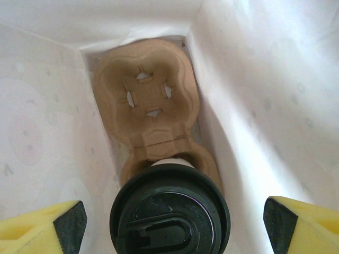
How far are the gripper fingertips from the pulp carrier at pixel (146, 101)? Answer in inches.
about 6.8 inches
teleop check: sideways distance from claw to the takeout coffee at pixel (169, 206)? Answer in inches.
0.1 inches left
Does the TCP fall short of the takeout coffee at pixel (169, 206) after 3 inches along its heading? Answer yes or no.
no
